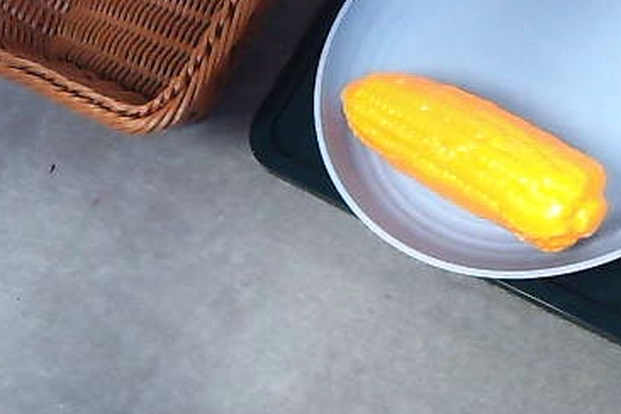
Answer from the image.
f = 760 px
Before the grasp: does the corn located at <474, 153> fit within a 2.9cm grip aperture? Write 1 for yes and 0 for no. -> 0
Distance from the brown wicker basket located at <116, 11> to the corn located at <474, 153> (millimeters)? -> Between the corn located at <474, 153> and the brown wicker basket located at <116, 11>, the distance is 266mm.
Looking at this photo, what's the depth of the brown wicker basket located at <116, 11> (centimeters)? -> From where the picture was taken, the brown wicker basket located at <116, 11> is about 47.5cm away.
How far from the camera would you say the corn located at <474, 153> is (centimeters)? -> From the viewpoint of this photo, the corn located at <474, 153> is 31.9cm away.
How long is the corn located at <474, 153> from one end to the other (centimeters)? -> The real-world length of the corn located at <474, 153> comes to approximately 13.1cm.
